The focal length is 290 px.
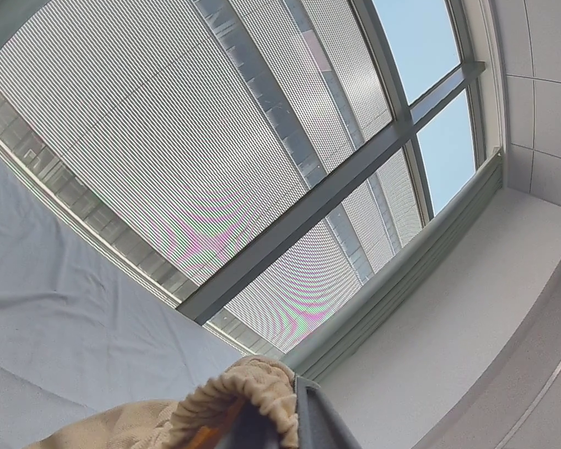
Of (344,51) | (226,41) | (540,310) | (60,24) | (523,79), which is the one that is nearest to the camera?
(60,24)

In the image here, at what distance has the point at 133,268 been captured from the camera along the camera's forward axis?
1.178 meters

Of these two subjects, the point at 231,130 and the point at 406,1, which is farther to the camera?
the point at 406,1

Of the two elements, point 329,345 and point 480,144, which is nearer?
point 329,345

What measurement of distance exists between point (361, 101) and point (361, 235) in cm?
80.4

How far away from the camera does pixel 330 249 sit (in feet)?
5.423

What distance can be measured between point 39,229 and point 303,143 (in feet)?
3.857

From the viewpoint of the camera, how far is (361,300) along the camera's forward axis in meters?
1.768

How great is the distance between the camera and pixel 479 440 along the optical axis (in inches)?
62.29

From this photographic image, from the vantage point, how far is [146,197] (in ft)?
3.669

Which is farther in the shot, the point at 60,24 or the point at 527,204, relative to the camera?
the point at 527,204

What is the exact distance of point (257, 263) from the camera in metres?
1.381

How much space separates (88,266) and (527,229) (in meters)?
2.859

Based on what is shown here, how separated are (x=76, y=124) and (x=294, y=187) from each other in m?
1.032

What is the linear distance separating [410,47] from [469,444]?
2881mm

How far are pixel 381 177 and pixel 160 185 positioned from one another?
1.250 meters

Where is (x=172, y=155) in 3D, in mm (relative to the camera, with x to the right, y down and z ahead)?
(-440, -283, 1114)

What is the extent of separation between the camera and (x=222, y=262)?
143.3cm

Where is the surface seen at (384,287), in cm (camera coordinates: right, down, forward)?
(69.3, 41.5, 180.0)

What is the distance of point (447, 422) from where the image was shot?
1.786m

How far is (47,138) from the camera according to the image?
836mm

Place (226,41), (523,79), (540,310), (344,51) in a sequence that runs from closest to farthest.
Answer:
(226,41) < (344,51) < (523,79) < (540,310)

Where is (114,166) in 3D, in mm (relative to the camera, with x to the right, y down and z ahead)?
(-647, -231, 1010)
